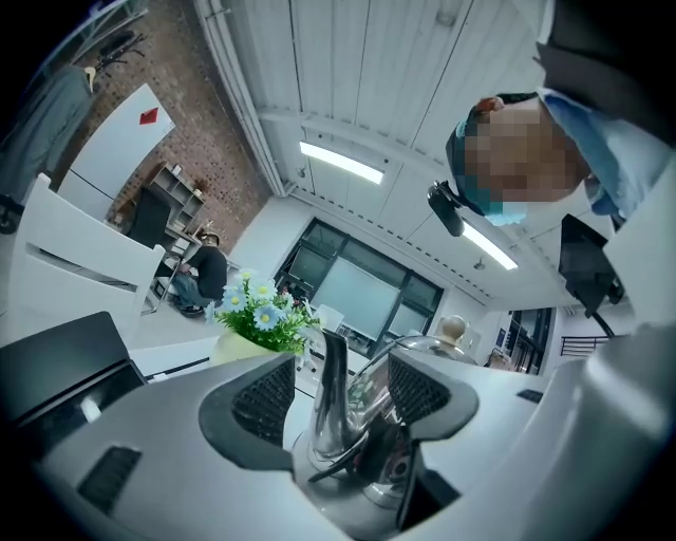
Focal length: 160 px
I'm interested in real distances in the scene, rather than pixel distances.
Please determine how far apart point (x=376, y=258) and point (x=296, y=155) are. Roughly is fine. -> Roughly 5.1 m
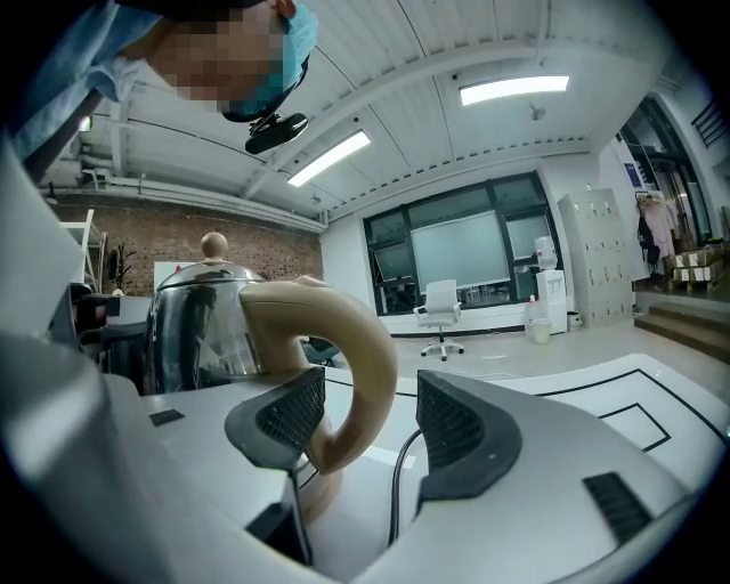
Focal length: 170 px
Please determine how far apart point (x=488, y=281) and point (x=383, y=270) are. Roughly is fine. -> Roughly 3.8 m
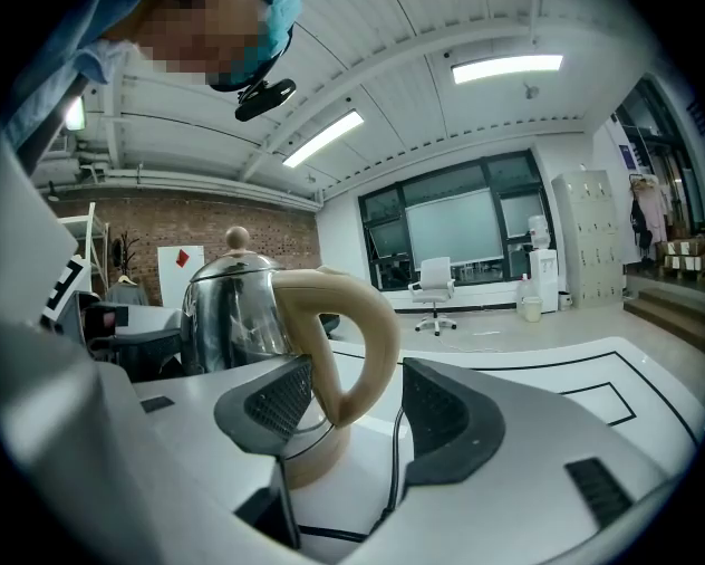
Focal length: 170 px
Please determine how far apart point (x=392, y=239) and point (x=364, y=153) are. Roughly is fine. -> Roughly 3.2 m
